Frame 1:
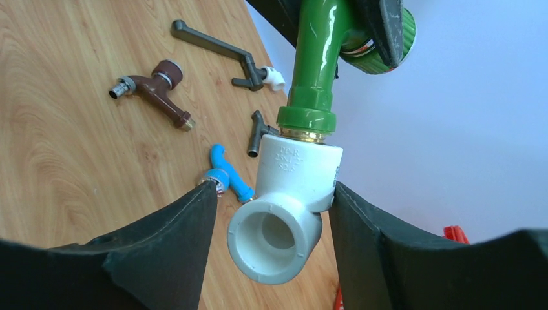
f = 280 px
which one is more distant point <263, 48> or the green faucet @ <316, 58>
point <263, 48>

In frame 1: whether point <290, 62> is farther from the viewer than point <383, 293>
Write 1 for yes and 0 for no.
1

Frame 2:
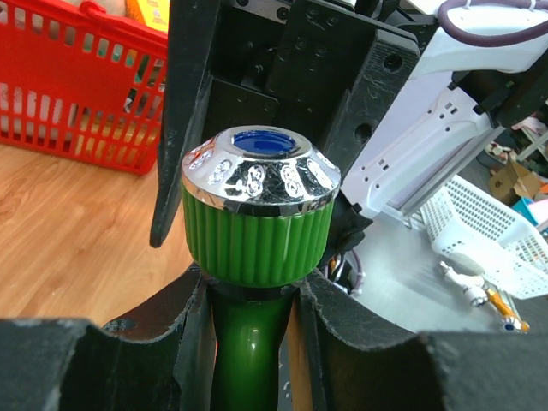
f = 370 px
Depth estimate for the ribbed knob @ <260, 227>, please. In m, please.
0.079 meters

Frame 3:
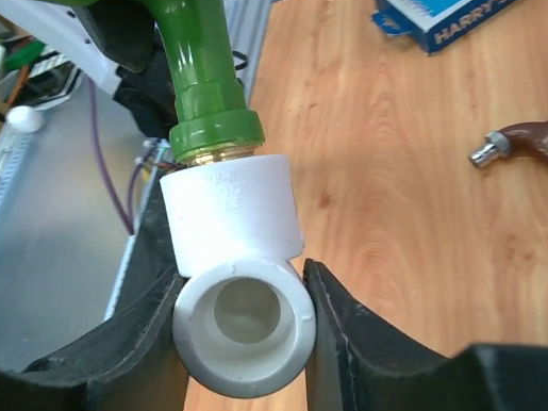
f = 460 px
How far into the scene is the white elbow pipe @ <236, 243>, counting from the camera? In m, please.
0.119 meters

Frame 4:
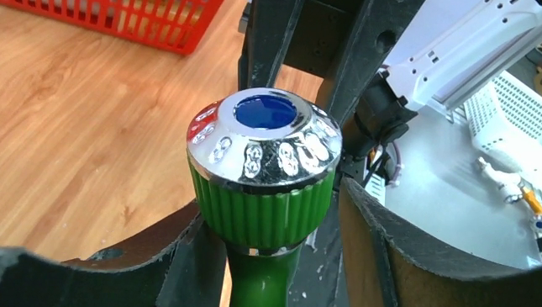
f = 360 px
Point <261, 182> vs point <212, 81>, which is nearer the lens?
point <261, 182>

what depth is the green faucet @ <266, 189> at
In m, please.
0.089 meters

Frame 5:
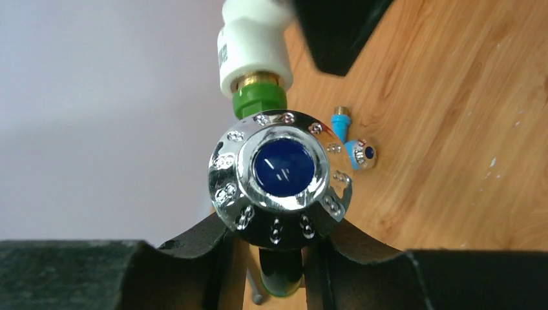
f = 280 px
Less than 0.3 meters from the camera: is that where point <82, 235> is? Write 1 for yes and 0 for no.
0

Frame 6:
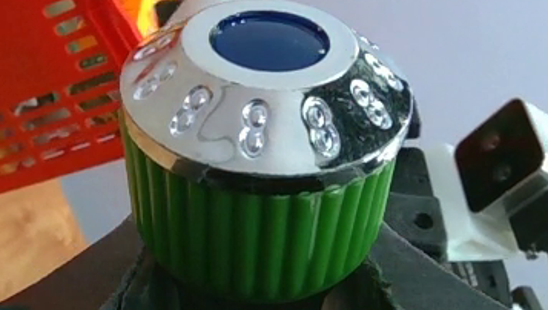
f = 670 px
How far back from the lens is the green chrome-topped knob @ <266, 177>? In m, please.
0.078 meters

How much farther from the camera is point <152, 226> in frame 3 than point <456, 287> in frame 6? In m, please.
0.445 meters

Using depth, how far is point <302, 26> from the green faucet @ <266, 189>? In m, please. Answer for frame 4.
0.089 meters

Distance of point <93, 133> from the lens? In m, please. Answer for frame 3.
0.711 meters

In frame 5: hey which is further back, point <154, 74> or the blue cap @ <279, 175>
point <154, 74>

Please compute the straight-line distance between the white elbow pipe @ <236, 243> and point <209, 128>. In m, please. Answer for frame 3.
0.033 meters

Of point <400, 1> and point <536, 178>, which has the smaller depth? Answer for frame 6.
point <536, 178>

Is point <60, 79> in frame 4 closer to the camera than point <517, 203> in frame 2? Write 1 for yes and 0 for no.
1

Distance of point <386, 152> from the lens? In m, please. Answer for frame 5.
0.341 meters

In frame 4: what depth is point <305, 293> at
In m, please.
0.444 meters

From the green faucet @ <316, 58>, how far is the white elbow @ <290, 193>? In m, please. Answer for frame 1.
0.057 meters

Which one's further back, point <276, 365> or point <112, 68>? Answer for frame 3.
point <112, 68>

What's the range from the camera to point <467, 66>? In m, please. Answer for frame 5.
0.285 meters

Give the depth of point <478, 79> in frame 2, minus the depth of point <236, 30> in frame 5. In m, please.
0.317 meters

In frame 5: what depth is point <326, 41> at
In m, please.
0.087 meters

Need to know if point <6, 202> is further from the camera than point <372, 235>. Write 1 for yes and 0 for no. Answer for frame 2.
0

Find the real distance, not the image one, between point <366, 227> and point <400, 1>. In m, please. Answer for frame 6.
0.748 meters

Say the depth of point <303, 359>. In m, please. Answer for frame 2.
0.080 meters

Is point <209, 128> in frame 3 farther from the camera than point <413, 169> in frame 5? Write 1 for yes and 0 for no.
0

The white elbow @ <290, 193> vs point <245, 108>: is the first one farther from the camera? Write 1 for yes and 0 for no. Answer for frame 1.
0

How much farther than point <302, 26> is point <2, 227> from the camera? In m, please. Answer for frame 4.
0.201 meters

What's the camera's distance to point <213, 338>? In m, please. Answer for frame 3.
0.117 meters

